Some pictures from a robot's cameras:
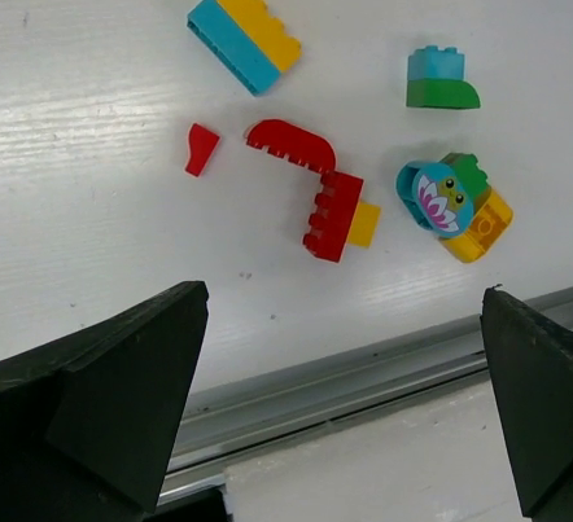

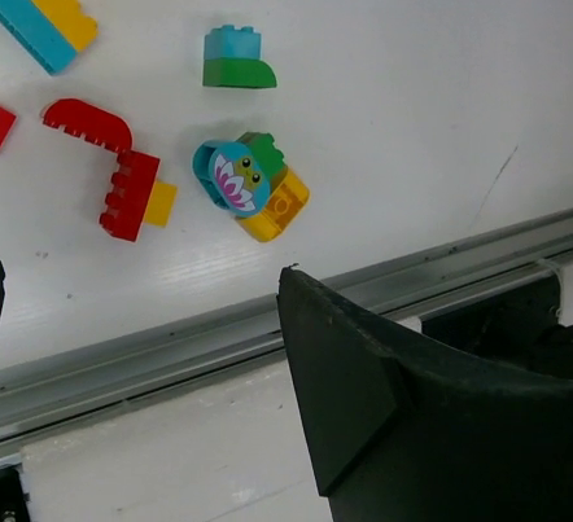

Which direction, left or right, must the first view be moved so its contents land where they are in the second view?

Left

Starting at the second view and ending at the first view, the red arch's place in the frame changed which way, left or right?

Right

